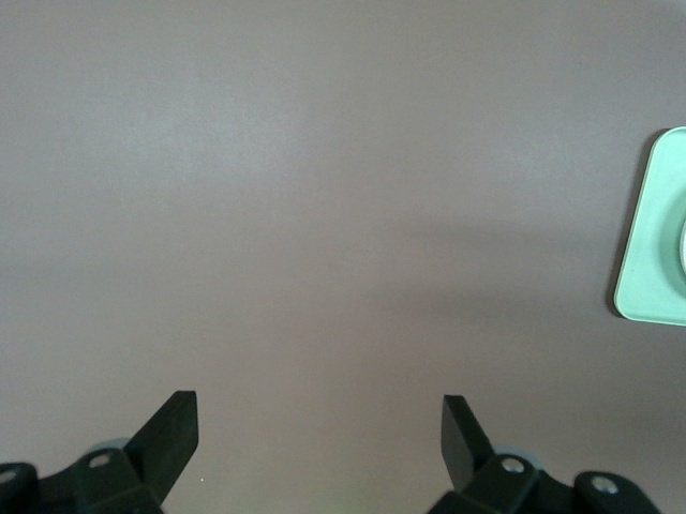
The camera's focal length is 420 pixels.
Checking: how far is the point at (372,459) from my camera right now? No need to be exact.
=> About 638 mm from the camera.
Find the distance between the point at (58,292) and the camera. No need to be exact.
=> 585 mm from the camera.
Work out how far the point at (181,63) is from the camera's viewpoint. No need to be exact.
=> It's about 530 mm away.
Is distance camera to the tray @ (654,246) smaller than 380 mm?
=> No.
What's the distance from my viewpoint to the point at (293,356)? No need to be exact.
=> Close to 605 mm.
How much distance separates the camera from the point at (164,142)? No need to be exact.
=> That's 548 mm.
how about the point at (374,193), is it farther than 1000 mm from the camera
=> No.
